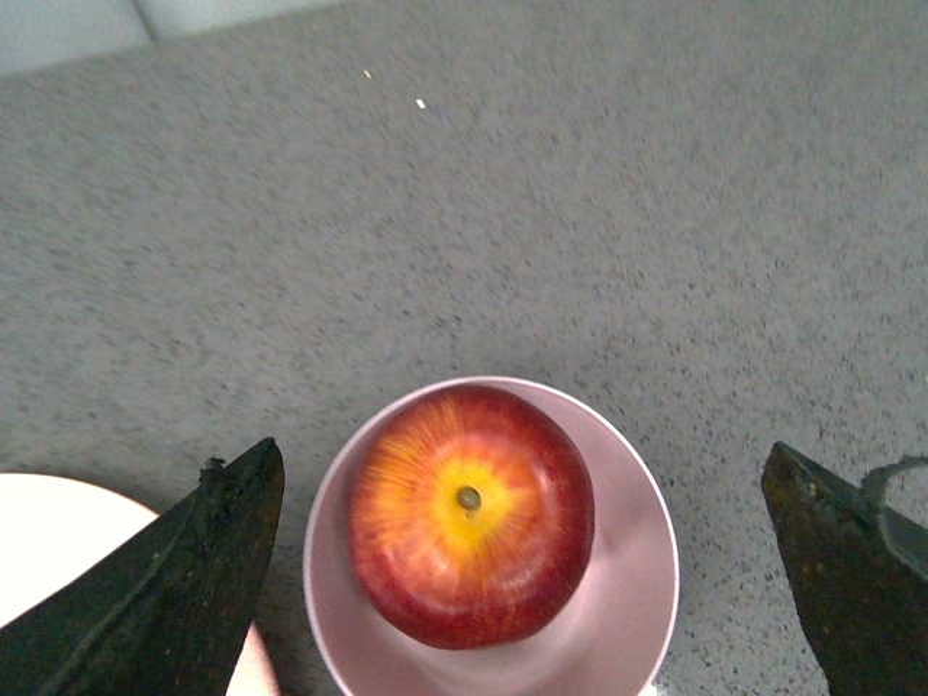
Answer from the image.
(1) How far does the apple sit to either side of the jaws?
Solution: 0.3 inches left
(2) Sideways adjustment for the bowl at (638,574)?
Solution: 1.9 inches right
(3) In the approach direction, what's the distance between the fingertips and the apple?
Solution: about 1.5 inches
(4) Does the TCP fall short of the bowl after 1 inch along its heading?
Solution: yes
